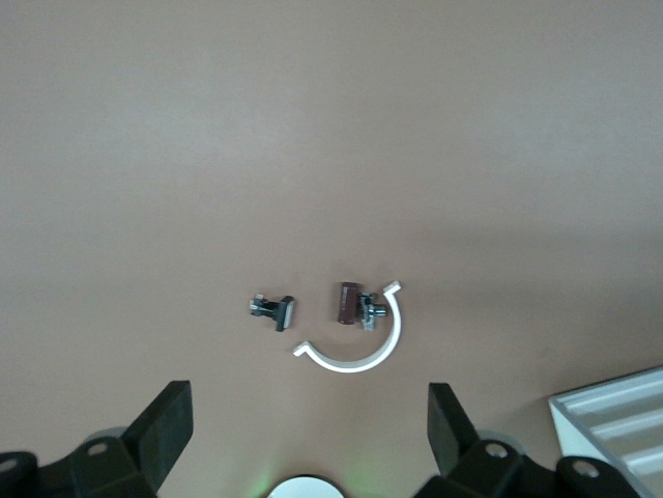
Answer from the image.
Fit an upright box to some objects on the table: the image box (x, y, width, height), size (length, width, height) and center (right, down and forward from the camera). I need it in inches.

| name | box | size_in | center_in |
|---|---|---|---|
| black plastic connector | [250, 294, 45, 38] | [2.7, 1.9, 1.1] | [-3.7, 3.8, 24.8] |
| white curved tube | [293, 281, 109, 93] | [7.7, 3.8, 0.9] | [1.9, 5.6, 25.1] |

